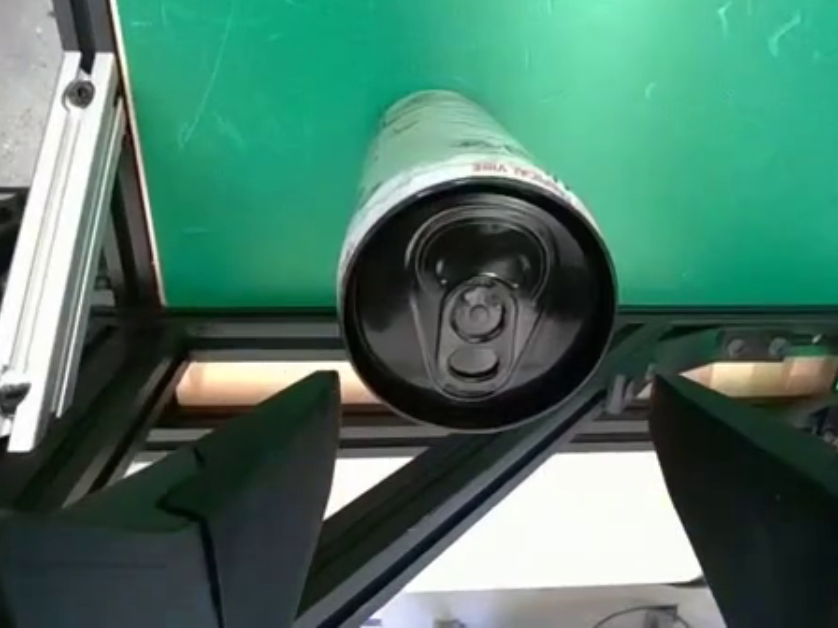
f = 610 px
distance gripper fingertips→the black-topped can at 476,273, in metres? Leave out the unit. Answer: 0.02
